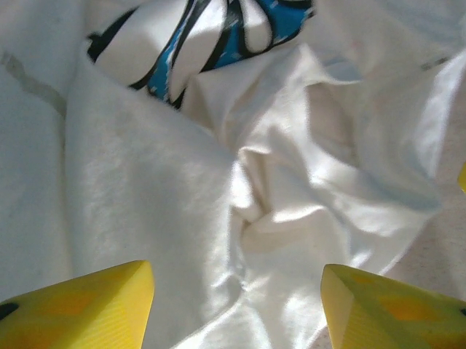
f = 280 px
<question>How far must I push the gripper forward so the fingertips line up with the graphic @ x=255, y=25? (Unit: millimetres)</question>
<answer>146</answer>
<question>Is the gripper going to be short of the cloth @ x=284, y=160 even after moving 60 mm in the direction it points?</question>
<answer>yes</answer>
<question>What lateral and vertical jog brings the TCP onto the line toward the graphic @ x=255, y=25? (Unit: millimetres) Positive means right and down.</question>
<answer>(11, -76)</answer>
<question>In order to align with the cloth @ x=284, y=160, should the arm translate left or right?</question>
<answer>right</answer>
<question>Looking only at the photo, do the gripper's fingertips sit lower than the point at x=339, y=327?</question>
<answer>no</answer>
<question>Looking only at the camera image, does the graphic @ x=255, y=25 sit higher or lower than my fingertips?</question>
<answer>higher</answer>
